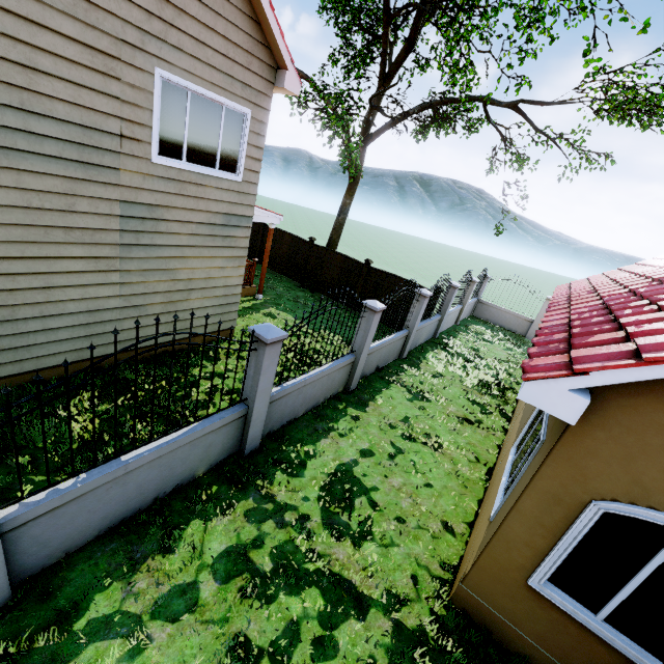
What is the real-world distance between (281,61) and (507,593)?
9562 mm

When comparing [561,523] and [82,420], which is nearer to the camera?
[561,523]

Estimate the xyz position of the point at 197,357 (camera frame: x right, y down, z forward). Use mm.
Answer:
(-3241, 613, 8008)

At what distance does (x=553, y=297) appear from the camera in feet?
28.0

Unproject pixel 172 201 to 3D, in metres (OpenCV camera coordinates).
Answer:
(-3.07, -2.51, 6.41)

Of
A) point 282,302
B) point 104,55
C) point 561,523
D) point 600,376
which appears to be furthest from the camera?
point 282,302

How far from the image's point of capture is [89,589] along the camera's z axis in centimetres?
355

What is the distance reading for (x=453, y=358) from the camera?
11938 millimetres

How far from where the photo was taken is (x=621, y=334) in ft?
10.6

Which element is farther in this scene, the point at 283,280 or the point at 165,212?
the point at 283,280

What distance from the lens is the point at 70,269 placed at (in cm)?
555

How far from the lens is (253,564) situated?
419 centimetres

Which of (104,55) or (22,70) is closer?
(22,70)

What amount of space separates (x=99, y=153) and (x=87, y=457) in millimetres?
4663

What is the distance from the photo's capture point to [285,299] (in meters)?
13.4

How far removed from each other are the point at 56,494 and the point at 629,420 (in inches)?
217

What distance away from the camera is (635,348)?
2.74 m

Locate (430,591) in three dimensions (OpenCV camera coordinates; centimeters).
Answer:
(132, 349, 445)

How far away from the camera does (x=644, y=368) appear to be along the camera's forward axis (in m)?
2.61

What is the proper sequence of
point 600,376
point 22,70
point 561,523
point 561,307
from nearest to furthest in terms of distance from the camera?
point 600,376
point 561,523
point 22,70
point 561,307

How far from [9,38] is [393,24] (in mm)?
13829

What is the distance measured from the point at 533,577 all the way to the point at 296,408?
4.42 meters

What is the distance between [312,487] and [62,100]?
22.3 feet
